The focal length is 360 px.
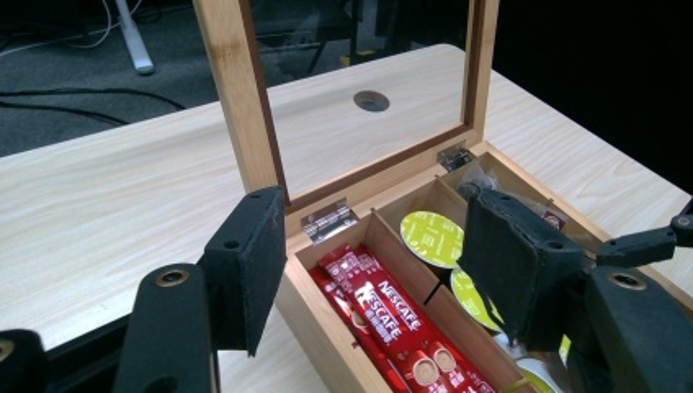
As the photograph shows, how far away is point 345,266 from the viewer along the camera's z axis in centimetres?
25.1

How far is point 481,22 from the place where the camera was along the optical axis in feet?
0.90

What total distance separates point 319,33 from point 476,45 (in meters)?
0.14

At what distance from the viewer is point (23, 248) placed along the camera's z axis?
283mm

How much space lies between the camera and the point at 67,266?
0.912 feet

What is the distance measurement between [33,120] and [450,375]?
1585mm

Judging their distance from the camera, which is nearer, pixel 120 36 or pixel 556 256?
pixel 556 256

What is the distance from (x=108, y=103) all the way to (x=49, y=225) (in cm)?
128.8

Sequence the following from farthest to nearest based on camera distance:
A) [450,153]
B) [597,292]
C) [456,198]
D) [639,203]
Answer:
[639,203], [450,153], [456,198], [597,292]

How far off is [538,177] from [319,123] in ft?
1.03

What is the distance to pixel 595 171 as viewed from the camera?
1.463 feet

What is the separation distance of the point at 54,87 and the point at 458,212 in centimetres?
168.1

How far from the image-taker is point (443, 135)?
307mm

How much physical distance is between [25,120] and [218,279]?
161.1 cm

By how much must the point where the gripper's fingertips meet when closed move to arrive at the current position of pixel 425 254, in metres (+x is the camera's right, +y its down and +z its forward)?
(0.043, 0.031, 0.123)

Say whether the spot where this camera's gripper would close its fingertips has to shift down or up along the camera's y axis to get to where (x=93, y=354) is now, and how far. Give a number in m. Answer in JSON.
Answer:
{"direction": "down", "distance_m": 0.019}

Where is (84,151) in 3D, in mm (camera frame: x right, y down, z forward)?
(-267, -46, 358)

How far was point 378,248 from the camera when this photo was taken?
0.883ft

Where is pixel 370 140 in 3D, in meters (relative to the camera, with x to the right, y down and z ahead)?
(0.017, -0.042, 0.262)

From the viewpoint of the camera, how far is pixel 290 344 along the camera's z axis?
263 mm

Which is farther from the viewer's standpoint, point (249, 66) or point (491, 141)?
point (491, 141)

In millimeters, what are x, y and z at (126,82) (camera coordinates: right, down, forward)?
(-899, -466, 1439)

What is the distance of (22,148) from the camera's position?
3.761ft

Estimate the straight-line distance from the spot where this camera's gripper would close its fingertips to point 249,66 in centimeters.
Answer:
11.5

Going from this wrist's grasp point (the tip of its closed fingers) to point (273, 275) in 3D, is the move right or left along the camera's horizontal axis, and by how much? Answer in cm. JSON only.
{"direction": "left", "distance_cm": 2.8}

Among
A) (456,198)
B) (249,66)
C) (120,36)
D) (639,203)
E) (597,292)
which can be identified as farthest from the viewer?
(120,36)

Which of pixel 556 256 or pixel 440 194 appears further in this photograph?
pixel 440 194
